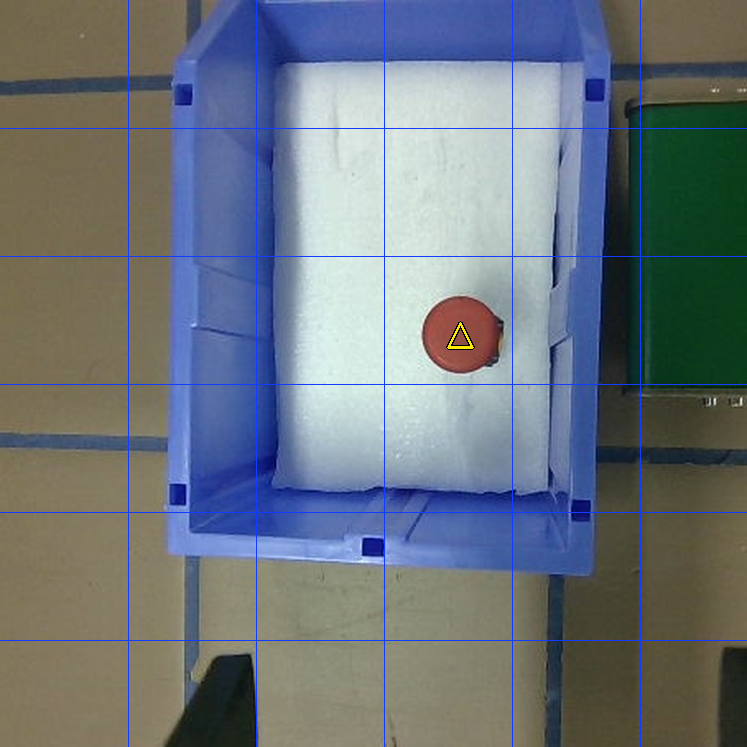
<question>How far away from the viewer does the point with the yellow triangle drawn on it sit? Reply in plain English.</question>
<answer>Looks like 0.376 m.</answer>
